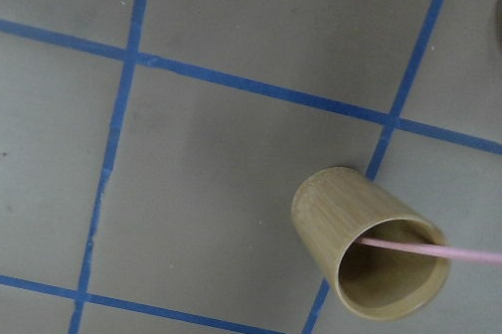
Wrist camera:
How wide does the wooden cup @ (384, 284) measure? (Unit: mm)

81 mm

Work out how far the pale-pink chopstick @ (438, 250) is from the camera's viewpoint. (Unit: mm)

314 mm

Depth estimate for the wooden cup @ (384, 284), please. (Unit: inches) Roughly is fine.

14 in

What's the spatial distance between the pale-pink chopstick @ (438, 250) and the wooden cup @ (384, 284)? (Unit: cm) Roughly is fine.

6 cm

